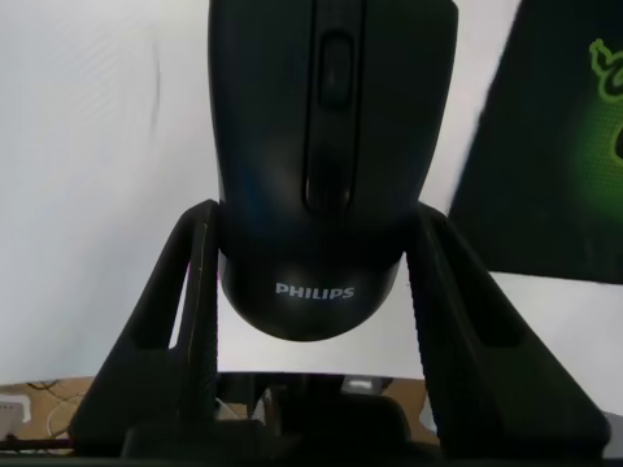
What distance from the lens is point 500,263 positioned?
34.2 cm

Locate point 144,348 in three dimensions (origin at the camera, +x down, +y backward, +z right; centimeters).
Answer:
(2.2, -7.8, -3.2)

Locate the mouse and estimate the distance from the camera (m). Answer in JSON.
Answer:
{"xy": [323, 156], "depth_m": 0.094}

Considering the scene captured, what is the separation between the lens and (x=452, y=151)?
29.7 centimetres

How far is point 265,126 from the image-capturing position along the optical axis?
0.302ft

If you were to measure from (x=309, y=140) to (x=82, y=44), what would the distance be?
211mm

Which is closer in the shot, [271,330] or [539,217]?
[271,330]

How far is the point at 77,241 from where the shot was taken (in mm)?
274

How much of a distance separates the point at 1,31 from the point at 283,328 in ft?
0.796

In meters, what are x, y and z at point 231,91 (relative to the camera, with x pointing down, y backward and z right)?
(-0.031, -0.091, -0.018)

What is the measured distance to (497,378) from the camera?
0.075m

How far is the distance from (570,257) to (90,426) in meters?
0.374

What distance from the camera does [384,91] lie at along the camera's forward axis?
3.63 inches

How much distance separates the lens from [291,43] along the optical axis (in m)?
0.086

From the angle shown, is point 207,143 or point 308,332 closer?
point 308,332

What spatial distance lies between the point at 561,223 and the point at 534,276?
0.047m

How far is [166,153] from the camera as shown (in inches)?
10.36

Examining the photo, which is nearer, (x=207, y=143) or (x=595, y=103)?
(x=207, y=143)
